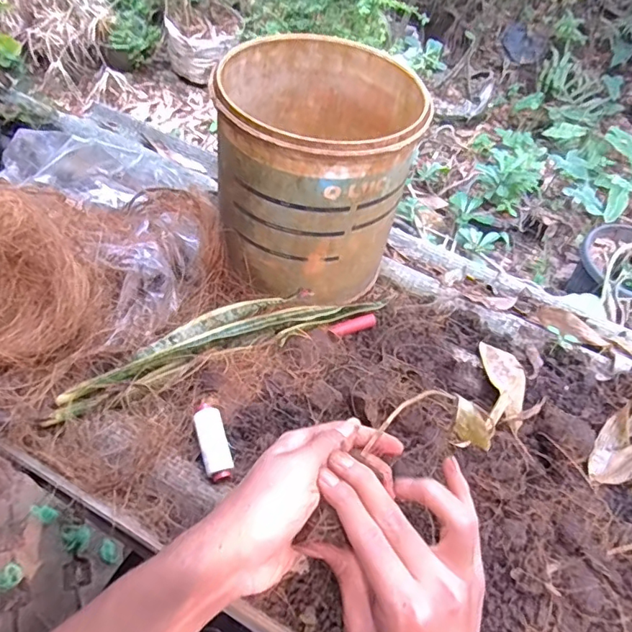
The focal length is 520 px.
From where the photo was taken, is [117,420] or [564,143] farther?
[564,143]

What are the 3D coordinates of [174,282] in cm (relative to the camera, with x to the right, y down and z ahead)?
(-13.3, -3.2, 49.1)

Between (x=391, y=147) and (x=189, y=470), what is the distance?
29.1 cm

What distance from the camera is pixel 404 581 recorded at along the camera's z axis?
27.0 centimetres

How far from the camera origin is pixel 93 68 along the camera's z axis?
7.799 ft

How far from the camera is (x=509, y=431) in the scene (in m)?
0.459

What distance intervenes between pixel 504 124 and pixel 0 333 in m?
2.532

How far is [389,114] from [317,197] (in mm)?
155

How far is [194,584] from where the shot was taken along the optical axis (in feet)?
0.899

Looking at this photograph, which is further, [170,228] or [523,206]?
[523,206]

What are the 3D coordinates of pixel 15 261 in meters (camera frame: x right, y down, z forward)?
(-0.226, -0.041, 0.392)

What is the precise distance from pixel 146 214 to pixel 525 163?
186.1cm

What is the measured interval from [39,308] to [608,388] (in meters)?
0.508

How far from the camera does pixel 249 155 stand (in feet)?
1.321

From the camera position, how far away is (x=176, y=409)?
1.373 feet

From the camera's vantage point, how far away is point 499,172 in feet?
5.992

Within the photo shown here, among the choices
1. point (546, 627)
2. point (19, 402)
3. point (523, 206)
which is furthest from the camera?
point (523, 206)

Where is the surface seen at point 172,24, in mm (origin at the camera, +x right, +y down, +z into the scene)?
(-661, -1343, 2401)

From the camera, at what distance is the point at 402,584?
0.269 m

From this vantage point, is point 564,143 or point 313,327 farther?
point 564,143

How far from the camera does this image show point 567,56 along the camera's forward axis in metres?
2.349

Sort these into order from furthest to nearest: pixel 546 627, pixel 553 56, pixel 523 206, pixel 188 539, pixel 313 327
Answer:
pixel 553 56
pixel 523 206
pixel 313 327
pixel 546 627
pixel 188 539

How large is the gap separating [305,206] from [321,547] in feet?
0.825
